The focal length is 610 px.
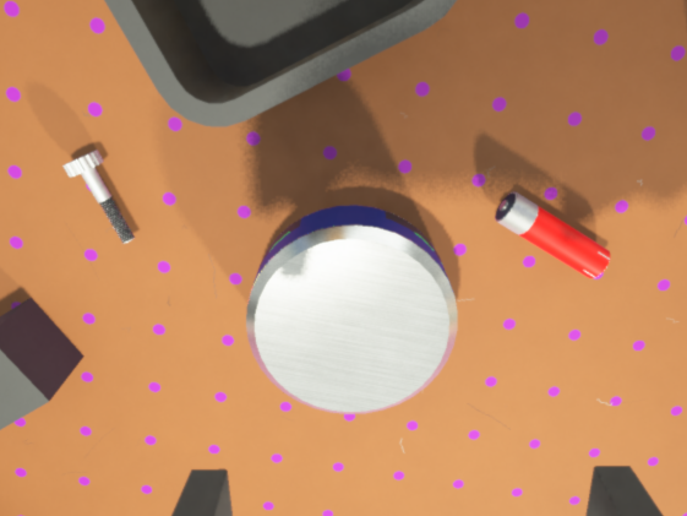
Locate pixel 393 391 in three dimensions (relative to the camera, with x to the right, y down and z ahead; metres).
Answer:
(0.021, 0.055, 0.250)

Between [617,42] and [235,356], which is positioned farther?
[235,356]

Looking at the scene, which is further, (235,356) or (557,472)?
(557,472)

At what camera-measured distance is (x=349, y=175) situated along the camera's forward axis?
25.2cm

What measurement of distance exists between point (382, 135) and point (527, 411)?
0.153m

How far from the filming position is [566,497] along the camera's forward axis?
315mm

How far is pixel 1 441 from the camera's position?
0.303m

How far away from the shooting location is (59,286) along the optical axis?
27.2 centimetres

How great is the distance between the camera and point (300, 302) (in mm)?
235

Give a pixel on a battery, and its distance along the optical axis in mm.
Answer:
(552,235), 247 mm

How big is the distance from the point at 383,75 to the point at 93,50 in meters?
0.112

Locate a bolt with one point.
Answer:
(99,191)

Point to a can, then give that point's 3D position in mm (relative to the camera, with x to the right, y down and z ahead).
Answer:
(352, 310), at (3, 21, 237)

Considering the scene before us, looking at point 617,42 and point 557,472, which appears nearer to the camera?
point 617,42

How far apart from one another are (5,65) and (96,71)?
0.035 metres

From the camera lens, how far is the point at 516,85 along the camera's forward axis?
23.8 cm

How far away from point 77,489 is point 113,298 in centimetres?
11.4

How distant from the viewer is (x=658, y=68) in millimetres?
236

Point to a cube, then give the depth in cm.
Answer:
(14,367), 24.6 cm

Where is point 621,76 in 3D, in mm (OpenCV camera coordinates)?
(109, -71, 237)

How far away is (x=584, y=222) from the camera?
0.851 feet
